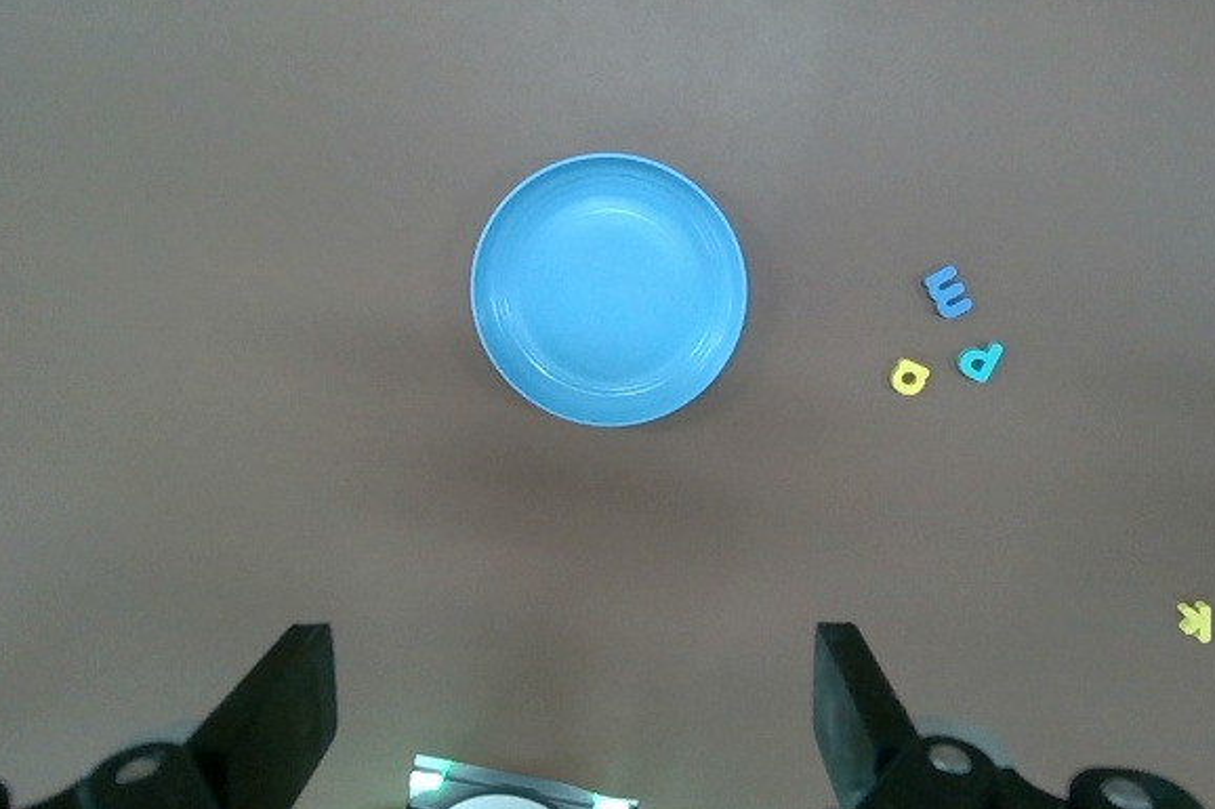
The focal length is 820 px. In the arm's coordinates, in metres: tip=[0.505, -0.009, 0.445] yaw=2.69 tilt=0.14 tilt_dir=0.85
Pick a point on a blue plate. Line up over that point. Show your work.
Blue plate: pixel (610, 280)
Going straight down, the gripper lands at: (636, 281)
Gap right in the picture ≈ -0.018 m
Gap up in the picture ≈ 0.001 m
Picture right, in the arm's axes = (cos(yaw), sin(yaw)) = (cos(2.69), sin(2.69)) = (-0.900, 0.436)
Picture up, in the arm's axes = (-sin(yaw), cos(yaw)) = (-0.436, -0.900)
Move = gap right × picture right + gap up × picture up = -0.018 × (-0.900, 0.436) + 0.001 × (-0.436, -0.900) = (0.016, -0.009) m
New position = tip + move = (0.505, -0.009) + (0.016, -0.009) = (0.521, -0.018) m
Length of the move = √(0.016² + (-0.009)²) = 0.018 m
Lined up before moving (within 0.02 m)? 0.018 < 0.02, so yes
